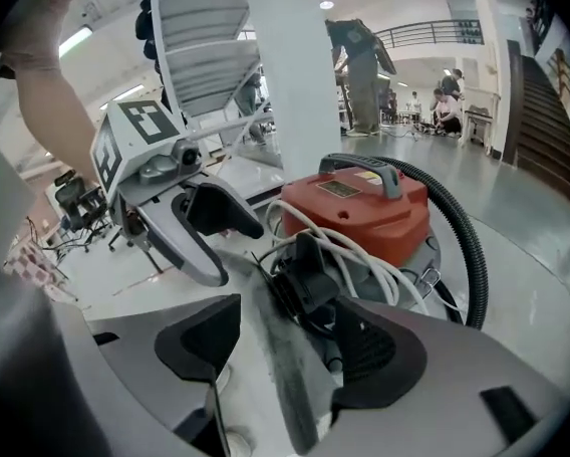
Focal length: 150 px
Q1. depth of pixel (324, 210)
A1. Pixel (324, 210) sits about 0.165 metres away.

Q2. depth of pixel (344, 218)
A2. Pixel (344, 218) sits about 0.149 metres away.

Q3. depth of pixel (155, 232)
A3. Pixel (155, 232) sits about 0.100 metres away.

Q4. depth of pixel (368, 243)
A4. Pixel (368, 243) sits about 0.145 metres away.

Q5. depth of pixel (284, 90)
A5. Pixel (284, 90) sits about 0.484 metres away.

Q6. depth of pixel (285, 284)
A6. Pixel (285, 284) sits about 0.157 metres away.

